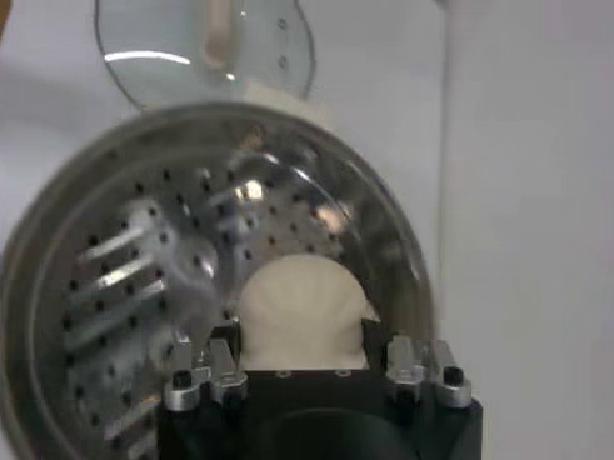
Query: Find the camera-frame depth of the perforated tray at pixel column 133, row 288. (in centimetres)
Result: 31.2cm
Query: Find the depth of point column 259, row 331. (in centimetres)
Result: 21.9cm
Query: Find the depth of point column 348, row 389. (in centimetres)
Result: 15.5cm
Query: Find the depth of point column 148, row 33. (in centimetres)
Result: 51.3cm
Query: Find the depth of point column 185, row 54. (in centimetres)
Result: 52.4cm
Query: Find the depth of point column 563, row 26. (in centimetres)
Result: 50.1cm
